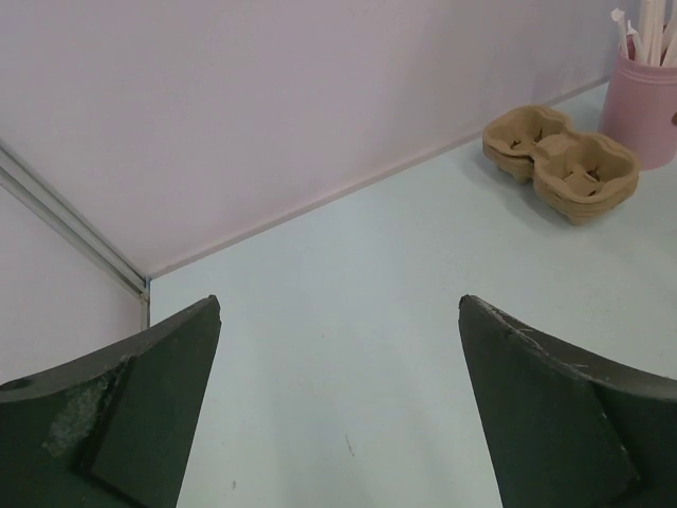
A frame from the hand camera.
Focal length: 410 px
- the brown cup carrier located at x=584, y=174 - width: 9.9 centimetres
